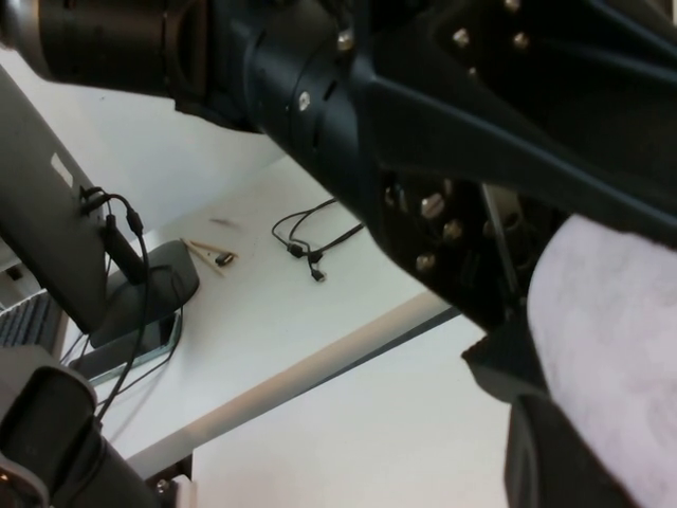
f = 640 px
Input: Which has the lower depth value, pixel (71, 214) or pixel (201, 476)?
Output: Out of pixel (71, 214) and pixel (201, 476), closest to the camera is pixel (201, 476).
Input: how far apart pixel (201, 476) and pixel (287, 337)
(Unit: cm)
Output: The Euclidean distance from pixel (201, 476) to pixel (287, 337) measures 16.1 centimeters.
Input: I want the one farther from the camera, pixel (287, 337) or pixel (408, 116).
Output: Of pixel (287, 337) and pixel (408, 116), the camera is farther from pixel (287, 337).
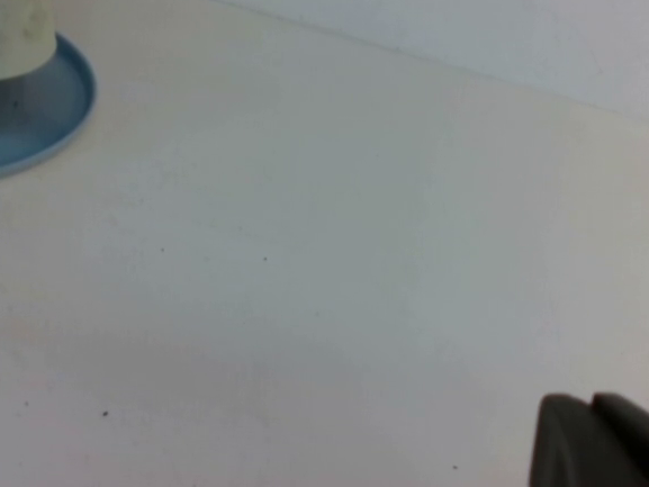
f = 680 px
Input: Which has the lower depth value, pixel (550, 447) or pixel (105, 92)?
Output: Out of pixel (550, 447) and pixel (105, 92), closest to the camera is pixel (550, 447).
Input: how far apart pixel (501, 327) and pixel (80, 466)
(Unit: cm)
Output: The Euclidean distance from pixel (501, 327) to pixel (80, 466) measures 20.4 centimeters.
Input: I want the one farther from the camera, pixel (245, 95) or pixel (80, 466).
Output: Of pixel (245, 95) and pixel (80, 466), the camera is farther from pixel (245, 95).
